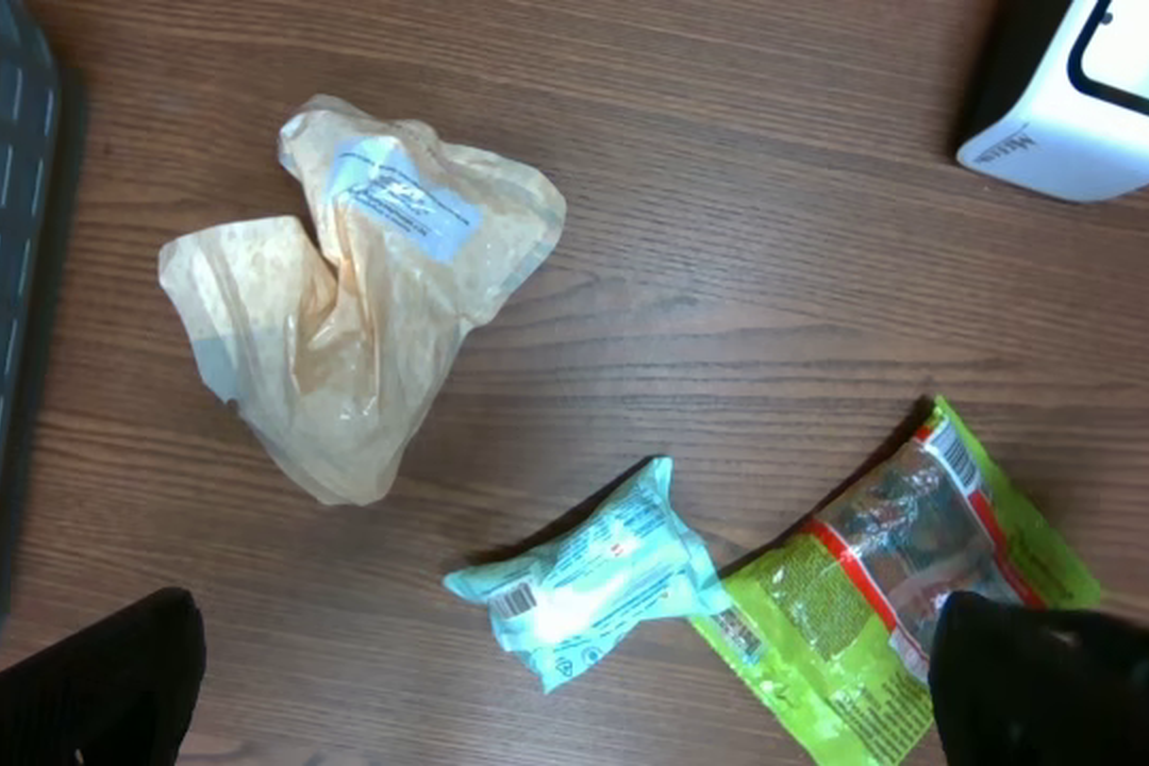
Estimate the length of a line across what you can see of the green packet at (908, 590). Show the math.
Actual span ≈ 18.0 cm
Endpoints: (771, 707), (1021, 496)
Span in the image = √((1021 − 771)² + (707 − 496)²) = 327 px
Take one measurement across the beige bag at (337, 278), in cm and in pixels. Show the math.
Actual span ≈ 15.9 cm
Endpoints: (243, 416), (435, 135)
Span in the image = √((435 − 243)² + (416 − 135)²) = 340 px
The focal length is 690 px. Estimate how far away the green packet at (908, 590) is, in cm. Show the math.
Depth = focal length × actual span / span in the image = 690 × 18.0 / 327 = 38.0 cm
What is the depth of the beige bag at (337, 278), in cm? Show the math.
Depth = focal length × actual span / span in the image = 690 × 15.9 / 340 = 32.3 cm
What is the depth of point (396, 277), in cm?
32.0
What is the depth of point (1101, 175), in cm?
34.4
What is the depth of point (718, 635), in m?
0.371
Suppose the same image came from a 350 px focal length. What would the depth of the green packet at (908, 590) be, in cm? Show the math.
Depth = focal length × actual span / span in the image = 350 × 18.0 / 327 = 19.3 cm
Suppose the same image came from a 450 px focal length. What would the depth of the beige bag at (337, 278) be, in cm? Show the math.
Depth = focal length × actual span / span in the image = 450 × 15.9 / 340 = 21.0 cm
